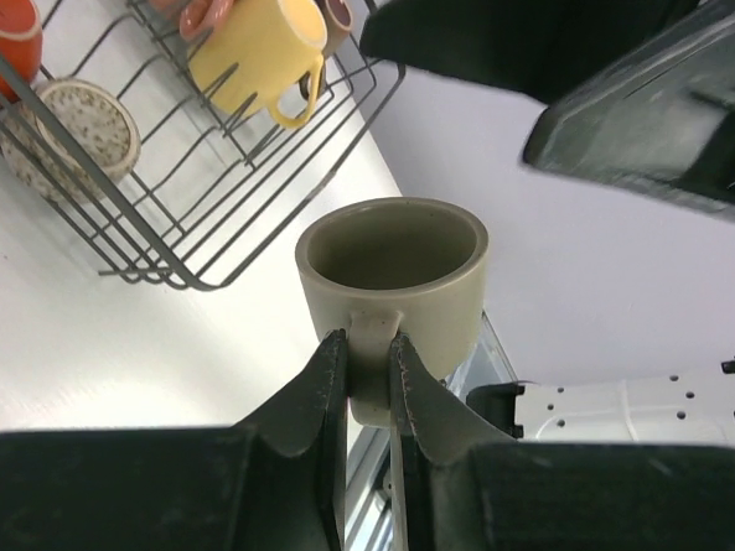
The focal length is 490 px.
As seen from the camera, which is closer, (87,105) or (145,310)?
(87,105)

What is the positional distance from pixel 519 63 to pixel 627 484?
0.185 m

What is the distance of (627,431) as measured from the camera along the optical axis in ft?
1.399

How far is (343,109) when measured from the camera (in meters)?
0.636

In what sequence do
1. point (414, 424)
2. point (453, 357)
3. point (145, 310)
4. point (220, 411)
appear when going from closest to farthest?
point (414, 424), point (453, 357), point (145, 310), point (220, 411)

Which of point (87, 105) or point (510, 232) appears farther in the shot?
point (510, 232)

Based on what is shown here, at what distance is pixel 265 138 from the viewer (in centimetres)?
50.2

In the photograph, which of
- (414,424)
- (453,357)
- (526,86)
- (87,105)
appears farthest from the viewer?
(87,105)

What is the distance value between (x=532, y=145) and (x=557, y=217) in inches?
25.62

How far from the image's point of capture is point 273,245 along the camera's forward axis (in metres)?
0.482

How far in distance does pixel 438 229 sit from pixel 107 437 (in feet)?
0.515

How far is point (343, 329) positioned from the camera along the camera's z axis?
14.2 cm

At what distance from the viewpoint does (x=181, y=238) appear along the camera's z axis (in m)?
0.397

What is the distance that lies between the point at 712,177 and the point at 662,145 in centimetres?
2.5

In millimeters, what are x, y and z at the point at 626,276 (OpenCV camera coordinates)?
(379, 2, 705)

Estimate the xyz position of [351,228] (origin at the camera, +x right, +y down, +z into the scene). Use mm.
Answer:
(-6, -17, 181)

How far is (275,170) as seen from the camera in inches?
20.01

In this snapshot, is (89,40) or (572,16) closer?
(572,16)

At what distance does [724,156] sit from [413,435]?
0.108 metres

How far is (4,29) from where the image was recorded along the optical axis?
25.4 cm

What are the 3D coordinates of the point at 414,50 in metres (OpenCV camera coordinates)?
(0.016, -0.075, 0.162)

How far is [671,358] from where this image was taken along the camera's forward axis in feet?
2.440

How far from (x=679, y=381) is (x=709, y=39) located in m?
0.412
